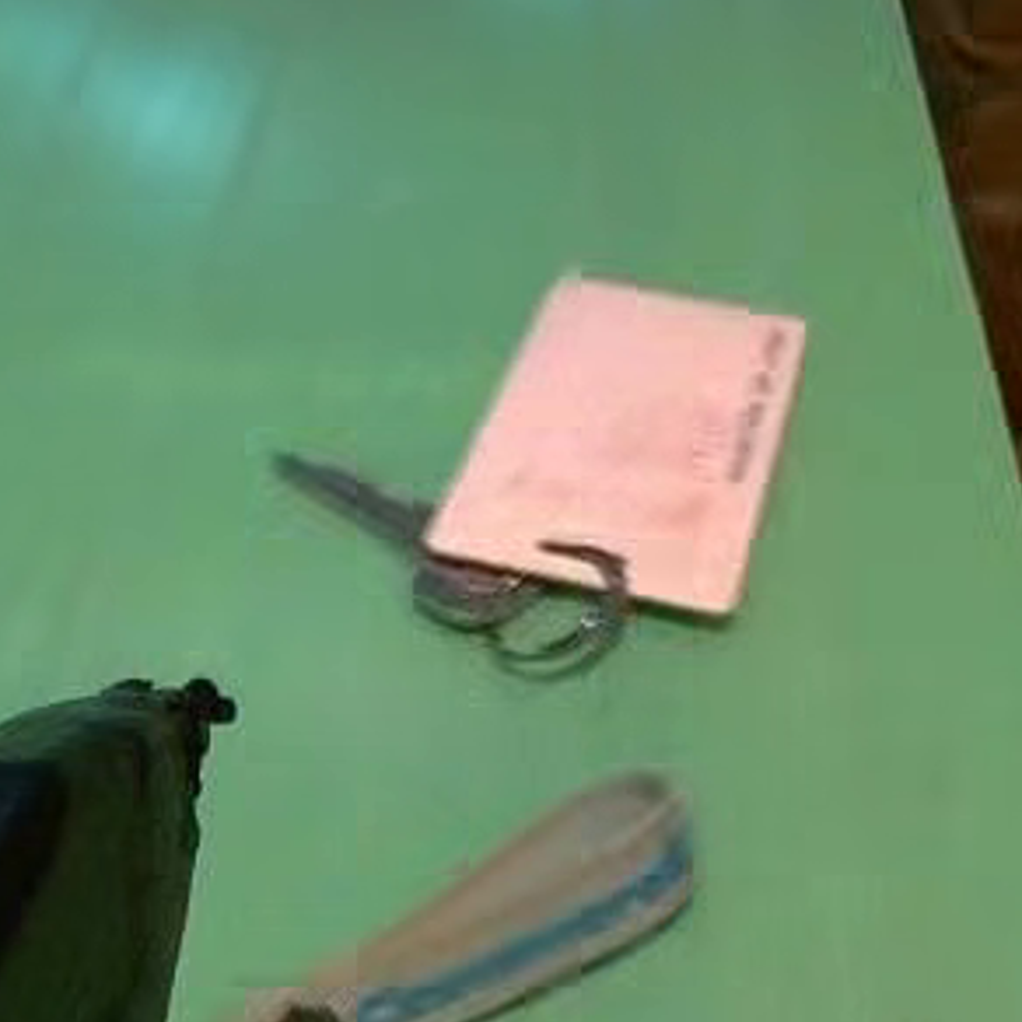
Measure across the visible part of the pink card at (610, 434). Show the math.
Actual size ≈ 4.8 cm
Opposite edges: (490, 406), (773, 472)
Apparent size = √((773 - 490)² + (472 - 406)²) = 291 px
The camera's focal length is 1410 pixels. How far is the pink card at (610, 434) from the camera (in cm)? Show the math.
Distance from the camera = focal length · actual size / apparent size = 1410 · 4.8 / 291 = 23.3 cm
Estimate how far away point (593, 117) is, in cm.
30.3
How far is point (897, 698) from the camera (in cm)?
19.9
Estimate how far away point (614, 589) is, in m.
0.21
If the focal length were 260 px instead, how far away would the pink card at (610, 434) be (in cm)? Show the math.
Distance from the camera = focal length · actual size / apparent size = 260 · 4.8 / 291 = 4.3 cm
